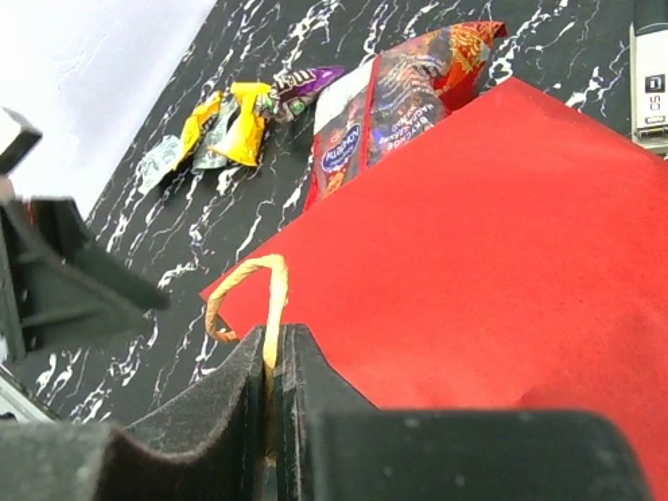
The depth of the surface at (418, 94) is forty-six centimetres.
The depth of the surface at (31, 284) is thirty-two centimetres.
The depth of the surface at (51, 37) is seventy-five centimetres.
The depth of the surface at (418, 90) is forty-six centimetres.
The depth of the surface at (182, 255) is sixty-five centimetres.
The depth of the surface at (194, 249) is sixty-five centimetres.
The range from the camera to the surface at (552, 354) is twenty-three centimetres.
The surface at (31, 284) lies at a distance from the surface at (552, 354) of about thirty centimetres.
